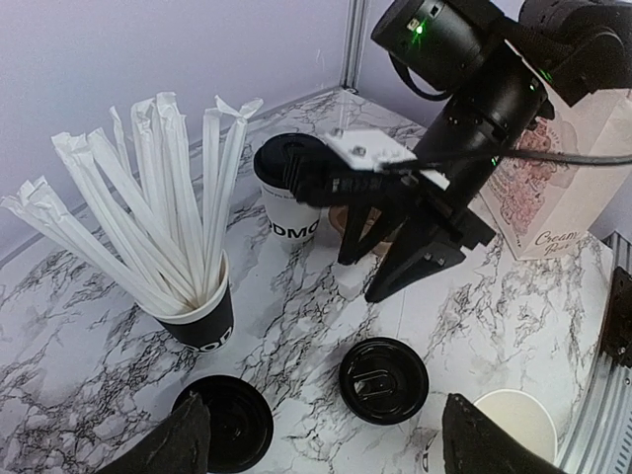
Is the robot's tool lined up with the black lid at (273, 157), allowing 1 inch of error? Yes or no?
no
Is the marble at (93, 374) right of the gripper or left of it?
Looks like left.
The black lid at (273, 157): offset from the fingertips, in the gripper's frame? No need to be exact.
It's 5 centimetres to the left, 3 centimetres up and 28 centimetres forward.
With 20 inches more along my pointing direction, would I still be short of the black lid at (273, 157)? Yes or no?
no
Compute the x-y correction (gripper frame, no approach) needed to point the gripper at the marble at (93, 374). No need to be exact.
Aligning the claw with the marble at (93, 374) in the gripper frame takes 25 centimetres to the left and 16 centimetres down.
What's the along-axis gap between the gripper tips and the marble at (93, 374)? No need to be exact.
14 centimetres more.
